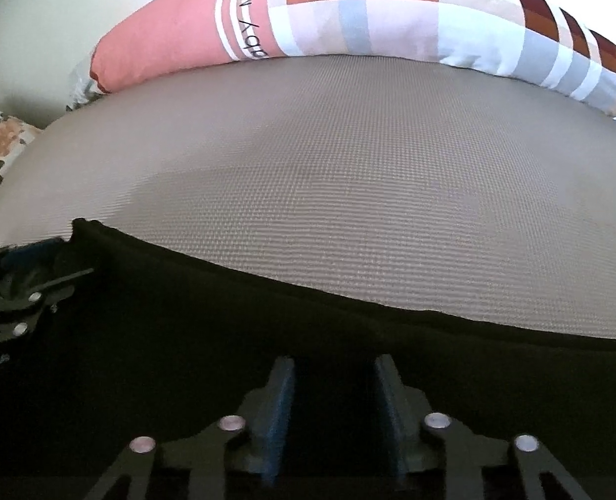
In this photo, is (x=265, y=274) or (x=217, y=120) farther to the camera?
(x=217, y=120)

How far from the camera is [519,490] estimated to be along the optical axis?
3.9 cm

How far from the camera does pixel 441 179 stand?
0.178 m

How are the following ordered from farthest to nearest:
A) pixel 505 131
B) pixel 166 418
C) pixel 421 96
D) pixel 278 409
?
pixel 421 96
pixel 505 131
pixel 166 418
pixel 278 409

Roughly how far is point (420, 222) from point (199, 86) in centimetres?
32.9

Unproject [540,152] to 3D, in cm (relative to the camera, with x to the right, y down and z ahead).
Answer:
(19.4, -9.2, 19.5)

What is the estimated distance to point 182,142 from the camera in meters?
0.245

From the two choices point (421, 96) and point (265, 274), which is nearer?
point (265, 274)

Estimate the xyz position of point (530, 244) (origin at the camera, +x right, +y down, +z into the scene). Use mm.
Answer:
(126, -7, 141)

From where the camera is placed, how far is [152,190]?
20.7 centimetres

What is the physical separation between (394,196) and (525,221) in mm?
84

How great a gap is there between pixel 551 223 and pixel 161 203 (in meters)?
0.259

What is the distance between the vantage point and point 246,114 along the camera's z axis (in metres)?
0.257

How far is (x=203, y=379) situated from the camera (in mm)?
116

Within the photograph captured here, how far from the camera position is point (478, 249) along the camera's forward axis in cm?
14.2

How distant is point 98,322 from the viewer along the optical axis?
139 mm

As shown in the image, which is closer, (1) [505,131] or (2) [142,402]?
(2) [142,402]

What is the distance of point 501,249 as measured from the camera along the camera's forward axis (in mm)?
140

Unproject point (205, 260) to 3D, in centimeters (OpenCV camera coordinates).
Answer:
(-5.5, 0.4, 15.7)

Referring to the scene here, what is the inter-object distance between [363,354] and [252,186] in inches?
4.97

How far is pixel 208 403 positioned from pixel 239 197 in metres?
0.121

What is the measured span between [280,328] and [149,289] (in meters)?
0.076

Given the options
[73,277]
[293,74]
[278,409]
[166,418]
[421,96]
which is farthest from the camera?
[293,74]
